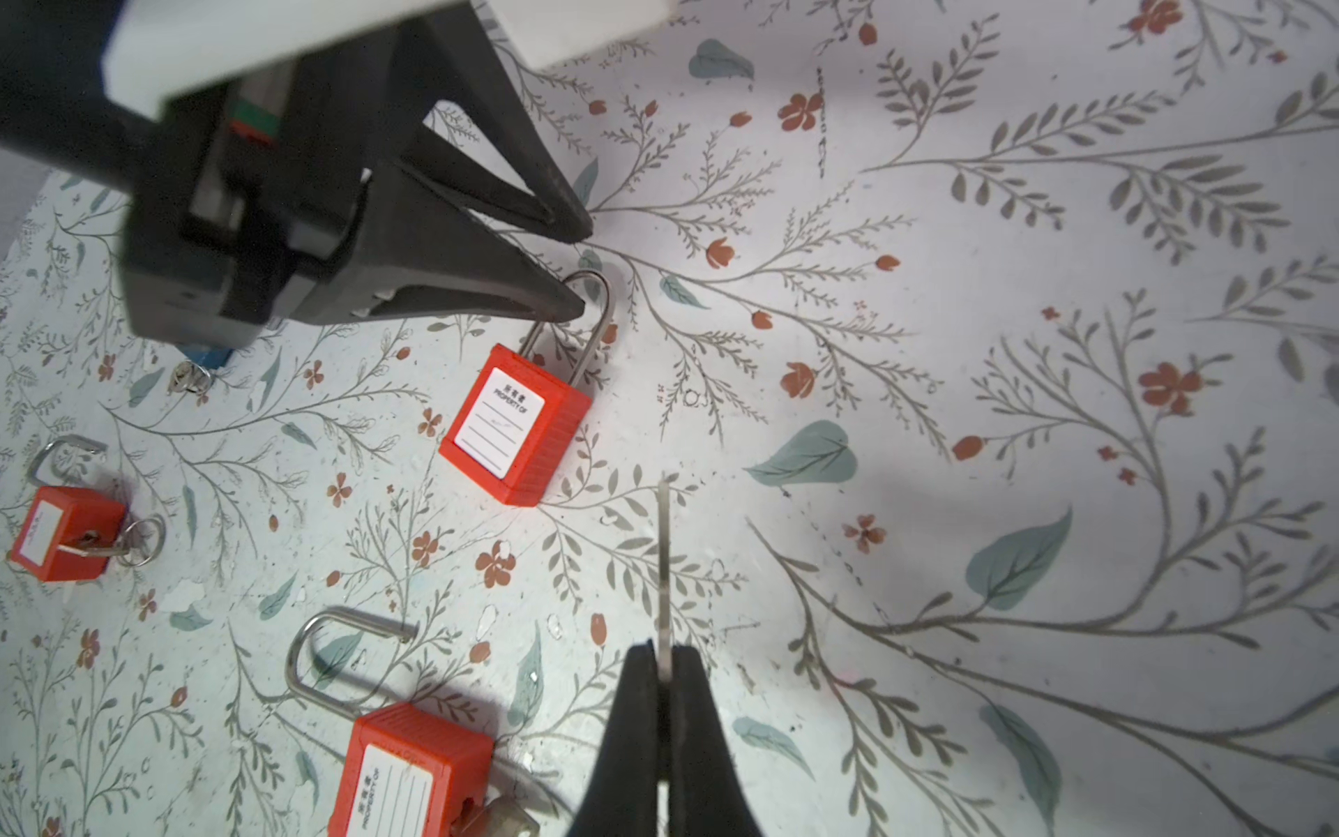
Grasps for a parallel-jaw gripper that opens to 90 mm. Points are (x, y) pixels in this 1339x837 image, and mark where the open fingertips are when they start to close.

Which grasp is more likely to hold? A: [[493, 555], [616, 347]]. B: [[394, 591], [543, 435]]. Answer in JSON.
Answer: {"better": "A", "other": "finger_hits_object"}

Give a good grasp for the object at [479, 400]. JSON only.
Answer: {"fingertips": [[451, 506], [607, 352]]}

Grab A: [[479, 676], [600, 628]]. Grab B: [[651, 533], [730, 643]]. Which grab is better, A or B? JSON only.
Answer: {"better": "B", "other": "misses"}

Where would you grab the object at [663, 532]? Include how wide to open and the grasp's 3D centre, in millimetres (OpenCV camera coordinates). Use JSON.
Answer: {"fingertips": [[609, 610], [744, 546]], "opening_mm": 48, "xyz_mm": [3, 51, 148]}

